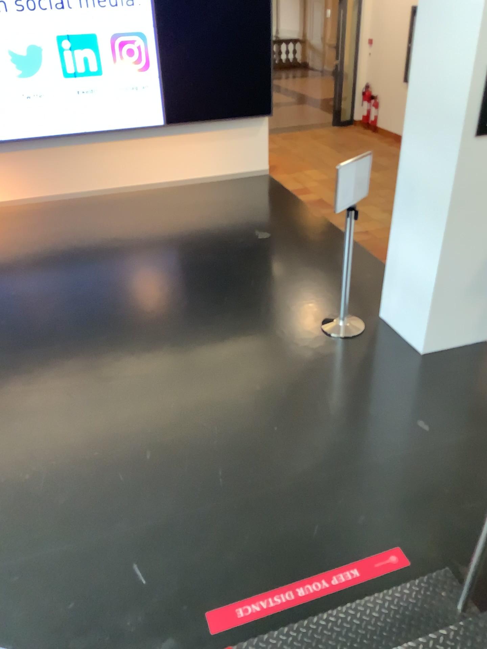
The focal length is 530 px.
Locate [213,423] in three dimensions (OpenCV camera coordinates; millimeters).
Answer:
(-190, 685, 3449)

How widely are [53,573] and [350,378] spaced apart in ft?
7.35

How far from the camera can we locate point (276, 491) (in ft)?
9.69

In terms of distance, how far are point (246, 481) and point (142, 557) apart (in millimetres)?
698

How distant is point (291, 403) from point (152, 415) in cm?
93

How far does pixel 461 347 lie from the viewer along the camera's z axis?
4078mm

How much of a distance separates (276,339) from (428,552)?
2027 millimetres

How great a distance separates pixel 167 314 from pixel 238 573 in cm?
254

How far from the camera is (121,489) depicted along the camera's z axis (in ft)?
9.83

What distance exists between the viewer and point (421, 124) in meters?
3.49

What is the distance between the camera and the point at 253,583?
2.48 m

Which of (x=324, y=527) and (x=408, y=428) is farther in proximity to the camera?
(x=408, y=428)

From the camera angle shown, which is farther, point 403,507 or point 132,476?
point 132,476

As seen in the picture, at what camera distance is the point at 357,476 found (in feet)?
9.95

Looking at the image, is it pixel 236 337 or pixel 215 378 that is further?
pixel 236 337

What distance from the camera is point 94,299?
16.2ft

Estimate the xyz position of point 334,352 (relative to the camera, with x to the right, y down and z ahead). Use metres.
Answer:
(0.71, 0.27, 4.10)

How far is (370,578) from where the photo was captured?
97.7 inches

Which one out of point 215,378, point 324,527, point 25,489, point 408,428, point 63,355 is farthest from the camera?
point 63,355

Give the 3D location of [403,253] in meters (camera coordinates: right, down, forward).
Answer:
(1.21, -0.48, 4.02)

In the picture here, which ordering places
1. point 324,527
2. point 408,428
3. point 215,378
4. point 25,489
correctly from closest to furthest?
1. point 324,527
2. point 25,489
3. point 408,428
4. point 215,378

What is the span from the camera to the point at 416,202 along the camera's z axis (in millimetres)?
3748

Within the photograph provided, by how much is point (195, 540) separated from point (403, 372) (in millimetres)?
1951
